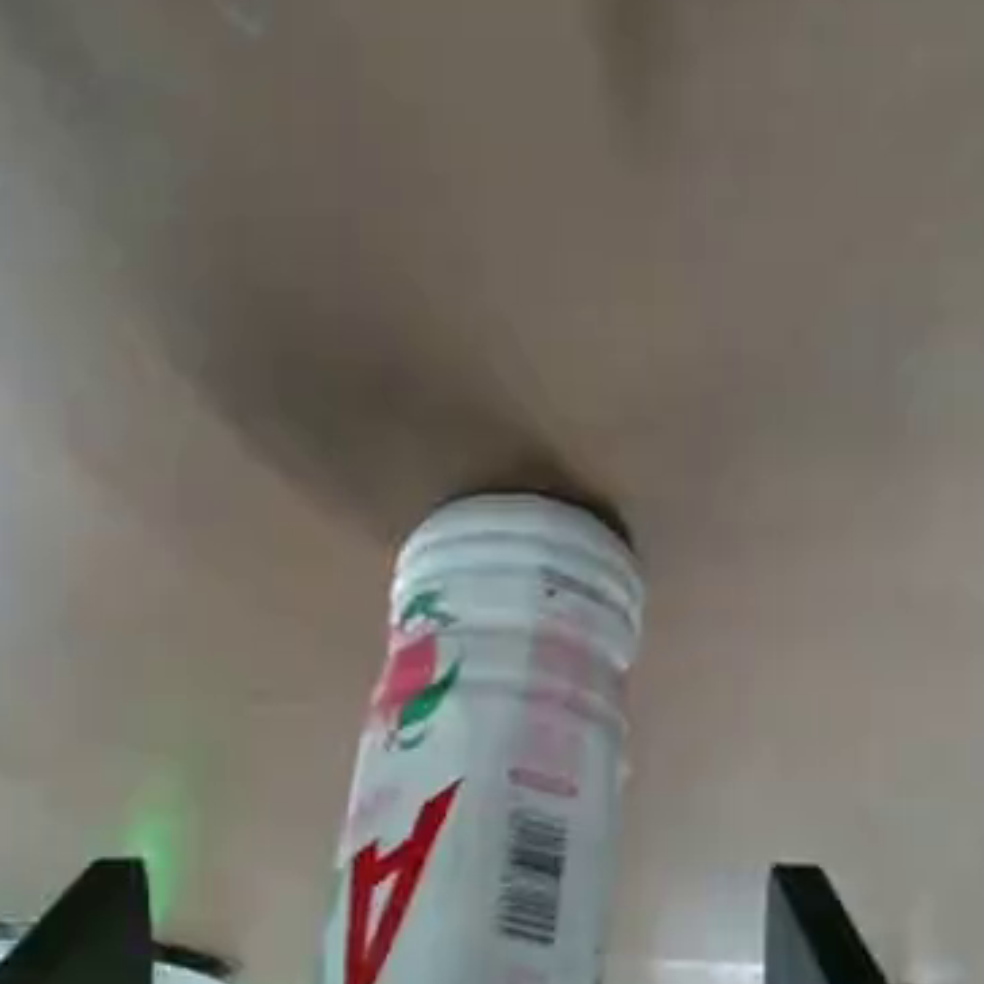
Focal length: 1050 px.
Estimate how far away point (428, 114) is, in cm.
18.1
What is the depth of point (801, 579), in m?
0.284
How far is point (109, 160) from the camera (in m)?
0.197
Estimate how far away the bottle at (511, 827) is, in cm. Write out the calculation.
Real span ≈ 6.0 cm
Endpoints: (347, 808), (615, 840)
Span in the image = sqrt((615 - 347)^2 + (840 - 808)^2) = 270 px
Distance = focal length * real span / span in the image = 1050 * 6.0 / 270 = 23.3 cm
